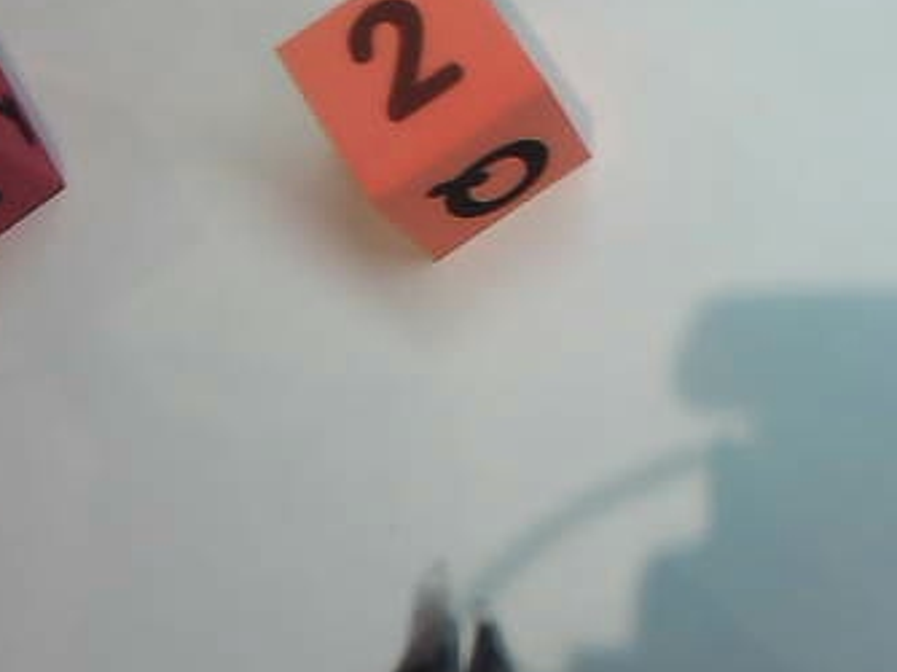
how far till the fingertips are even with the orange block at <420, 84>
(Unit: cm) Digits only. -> 19.3
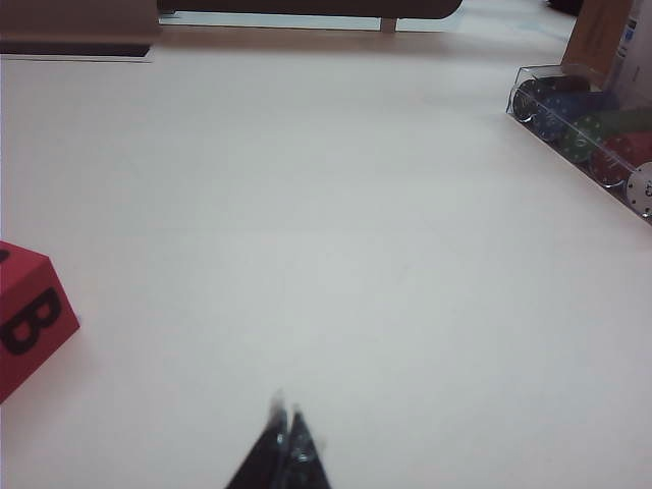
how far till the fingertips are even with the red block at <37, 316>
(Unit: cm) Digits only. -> 10.3
